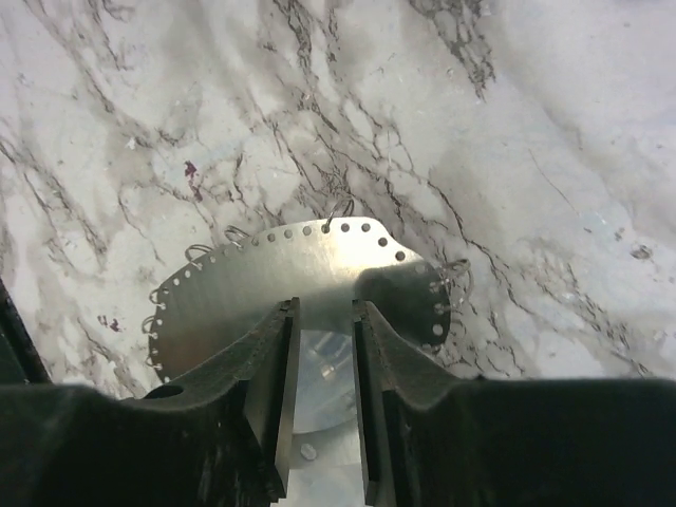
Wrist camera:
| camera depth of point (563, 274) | 20.1 cm |
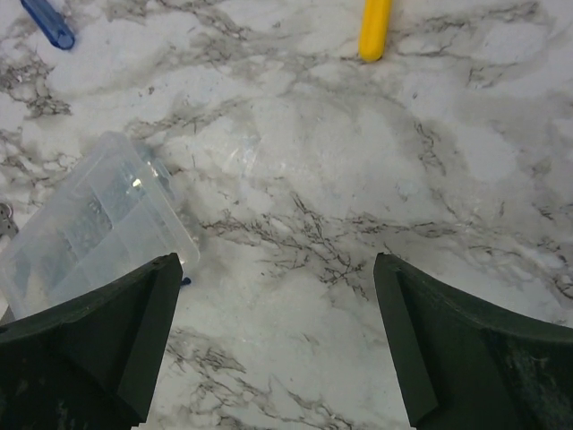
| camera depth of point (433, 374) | 8.9 cm |
